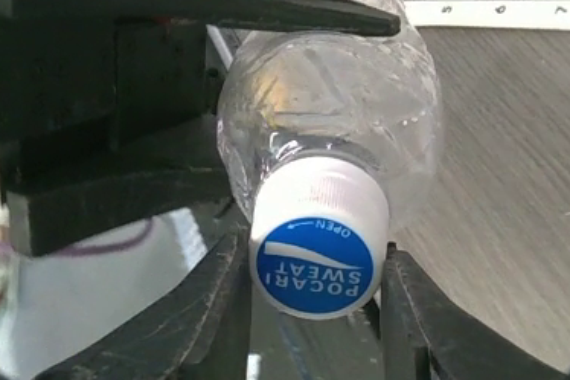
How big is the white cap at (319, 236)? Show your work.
Real span ~ 3.5 cm
Opposite edges: (312, 318), (326, 157)
Span in the image = sqrt((326 - 312)**2 + (318 - 157)**2) = 162 px
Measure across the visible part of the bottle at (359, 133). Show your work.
Real span ~ 6.3 cm
Opposite edges: (228, 168), (440, 113)
Span in the image = sqrt((440 - 228)**2 + (168 - 113)**2) = 219 px
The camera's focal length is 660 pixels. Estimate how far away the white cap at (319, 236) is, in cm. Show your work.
Depth = focal length * real span / span in the image = 660 * 3.5 / 162 = 14.3 cm
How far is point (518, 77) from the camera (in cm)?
33.8
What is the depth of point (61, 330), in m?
0.662
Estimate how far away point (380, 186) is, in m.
0.152
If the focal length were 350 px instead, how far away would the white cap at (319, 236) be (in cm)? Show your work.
Depth = focal length * real span / span in the image = 350 * 3.5 / 162 = 7.6 cm
